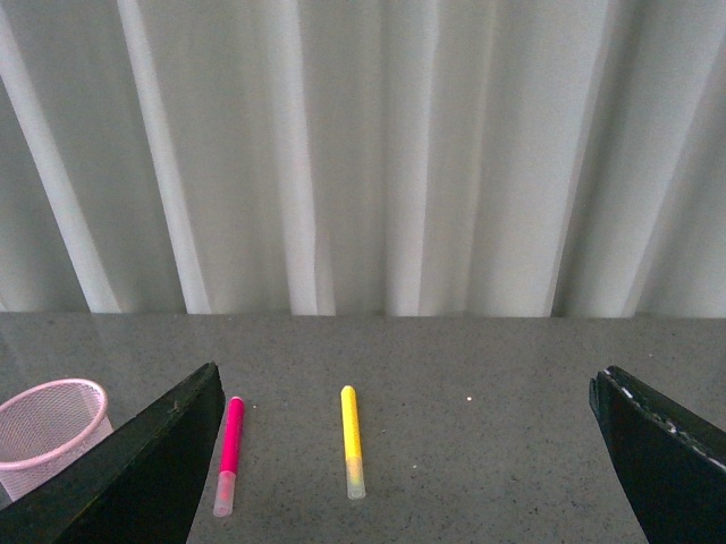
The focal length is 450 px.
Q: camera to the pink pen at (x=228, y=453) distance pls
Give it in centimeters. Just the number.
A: 42.6
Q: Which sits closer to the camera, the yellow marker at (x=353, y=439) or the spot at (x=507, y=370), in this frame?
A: yellow marker at (x=353, y=439)
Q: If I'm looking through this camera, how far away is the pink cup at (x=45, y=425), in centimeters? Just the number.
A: 38.4
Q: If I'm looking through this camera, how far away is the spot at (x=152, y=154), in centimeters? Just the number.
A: 52.7
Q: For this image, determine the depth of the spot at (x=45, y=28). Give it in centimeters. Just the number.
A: 48.1
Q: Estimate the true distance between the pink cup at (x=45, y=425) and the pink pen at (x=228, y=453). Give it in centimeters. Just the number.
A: 15.6
